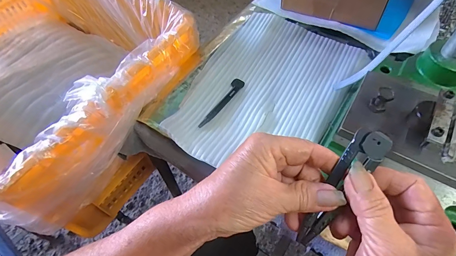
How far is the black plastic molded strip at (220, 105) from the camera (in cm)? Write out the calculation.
Endpoints: (241, 80), (197, 126)
True size ~ 8.5 cm
Size in pixels = sqrt((241 - 197)**2 + (126 - 80)**2) = 64 px
Focal length ~ 290 px
Distance from the camera = focal length * true size / size in pixels = 290 * 8.5 / 64 = 38.5 cm
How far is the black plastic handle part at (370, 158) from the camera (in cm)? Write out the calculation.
Endpoints: (380, 131), (299, 242)
True size ~ 10.1 cm
Size in pixels = sqrt((380 - 299)**2 + (242 - 131)**2) = 137 px
Distance from the camera = focal length * true size / size in pixels = 290 * 10.1 / 137 = 21.4 cm
